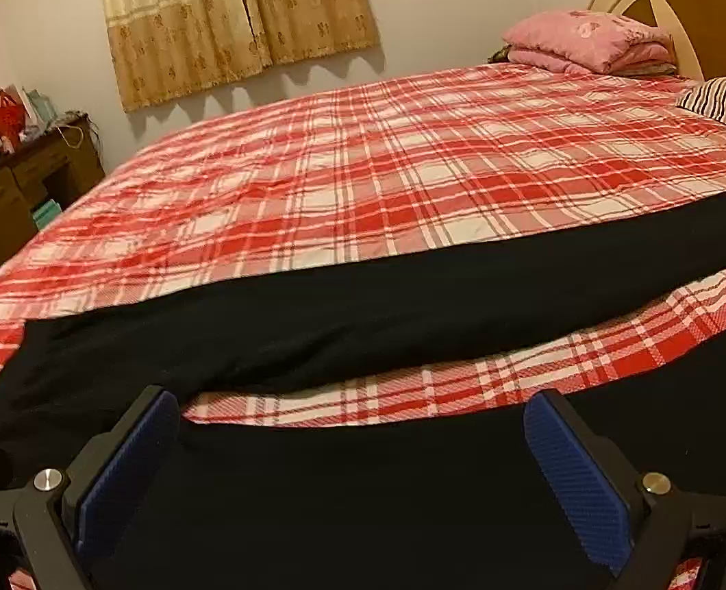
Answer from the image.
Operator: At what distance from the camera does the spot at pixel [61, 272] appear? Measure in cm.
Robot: 55.1 cm
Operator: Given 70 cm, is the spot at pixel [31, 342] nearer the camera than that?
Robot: yes
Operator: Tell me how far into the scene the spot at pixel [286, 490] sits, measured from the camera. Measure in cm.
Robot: 23.4 cm
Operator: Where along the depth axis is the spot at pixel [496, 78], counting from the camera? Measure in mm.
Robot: 1116 mm
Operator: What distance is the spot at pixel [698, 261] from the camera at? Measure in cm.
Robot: 31.0 cm
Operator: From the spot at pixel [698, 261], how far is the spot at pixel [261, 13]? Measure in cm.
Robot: 234.9 cm
